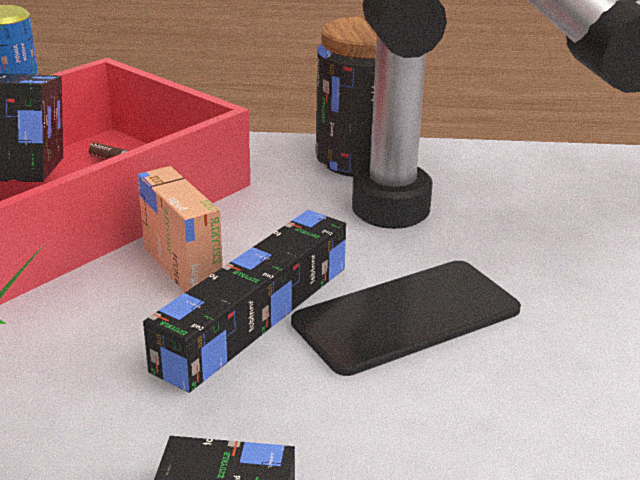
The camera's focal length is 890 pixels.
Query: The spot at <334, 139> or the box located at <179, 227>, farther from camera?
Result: The more distant is the spot at <334, 139>.
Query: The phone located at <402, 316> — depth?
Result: 637 millimeters, roughly.
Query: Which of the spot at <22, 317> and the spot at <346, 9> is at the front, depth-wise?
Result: Should be the spot at <22, 317>.
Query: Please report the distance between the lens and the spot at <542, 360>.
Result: 610 millimeters or so.
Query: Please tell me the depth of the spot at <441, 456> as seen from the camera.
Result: Roughly 529 millimeters.
